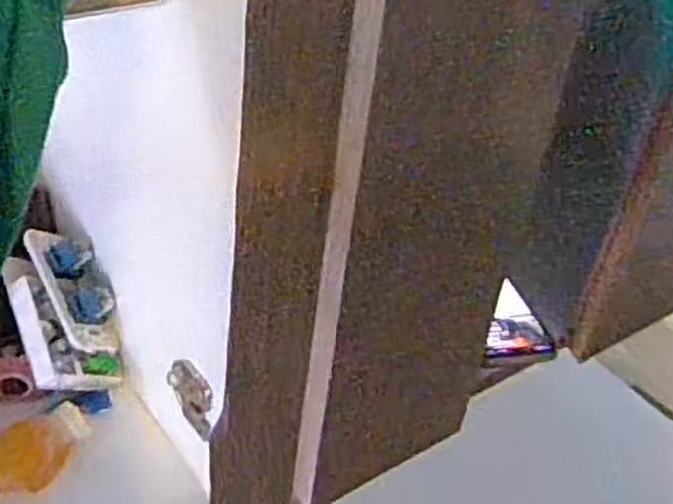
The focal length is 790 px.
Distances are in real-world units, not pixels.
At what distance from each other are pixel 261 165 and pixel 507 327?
0.412 meters

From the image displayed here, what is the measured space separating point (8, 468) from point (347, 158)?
0.336 meters

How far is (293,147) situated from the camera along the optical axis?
41.8 cm

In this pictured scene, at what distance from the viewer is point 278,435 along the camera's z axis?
556 mm

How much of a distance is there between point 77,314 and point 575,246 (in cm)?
44.1

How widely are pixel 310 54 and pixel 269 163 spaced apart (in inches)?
2.41

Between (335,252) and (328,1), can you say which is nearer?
(328,1)

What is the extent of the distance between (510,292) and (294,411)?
1.070ft

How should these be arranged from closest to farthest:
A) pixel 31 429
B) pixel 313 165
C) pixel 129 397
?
1. pixel 313 165
2. pixel 31 429
3. pixel 129 397

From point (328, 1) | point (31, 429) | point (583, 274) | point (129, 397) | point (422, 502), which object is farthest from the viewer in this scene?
point (422, 502)

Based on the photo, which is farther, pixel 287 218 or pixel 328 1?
pixel 287 218

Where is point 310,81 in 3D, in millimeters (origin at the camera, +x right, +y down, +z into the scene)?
(-14, -87, 399)

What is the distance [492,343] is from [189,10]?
45.3 centimetres

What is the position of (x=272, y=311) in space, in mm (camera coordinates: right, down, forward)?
(-40, 36, 484)

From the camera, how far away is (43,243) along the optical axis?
631 millimetres

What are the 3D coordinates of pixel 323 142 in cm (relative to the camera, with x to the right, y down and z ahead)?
(-0.8, -6.0, 43.1)

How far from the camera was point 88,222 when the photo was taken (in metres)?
0.625

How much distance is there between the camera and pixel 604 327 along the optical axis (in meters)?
0.749

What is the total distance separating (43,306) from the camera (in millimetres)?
599

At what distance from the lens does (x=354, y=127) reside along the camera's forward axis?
1.372 ft

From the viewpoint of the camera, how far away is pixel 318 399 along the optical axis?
53.3 cm

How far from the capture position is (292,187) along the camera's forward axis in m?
0.434

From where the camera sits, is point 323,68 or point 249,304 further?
point 249,304
